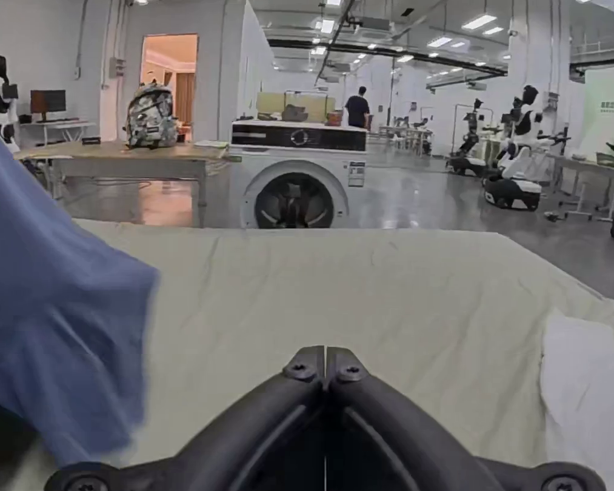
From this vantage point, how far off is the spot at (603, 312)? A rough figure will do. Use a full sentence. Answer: From the lens, the spot at (603, 312) is about 52 cm away.
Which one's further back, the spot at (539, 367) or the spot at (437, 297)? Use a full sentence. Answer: Ranking the spot at (539, 367) and the spot at (437, 297) by depth, the farther comes out as the spot at (437, 297).
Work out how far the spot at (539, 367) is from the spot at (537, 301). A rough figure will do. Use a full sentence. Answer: The 3D distance between the spot at (539, 367) and the spot at (537, 301) comes to 22 cm.
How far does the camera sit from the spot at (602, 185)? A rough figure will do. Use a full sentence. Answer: The image puts the spot at (602, 185) at a depth of 386 cm.
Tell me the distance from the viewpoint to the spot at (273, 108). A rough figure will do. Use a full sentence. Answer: The image puts the spot at (273, 108) at a depth of 711 cm.
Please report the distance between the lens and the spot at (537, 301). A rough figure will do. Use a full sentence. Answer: The spot at (537, 301) appears at a camera distance of 59 cm.
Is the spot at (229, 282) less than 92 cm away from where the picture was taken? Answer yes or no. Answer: Yes
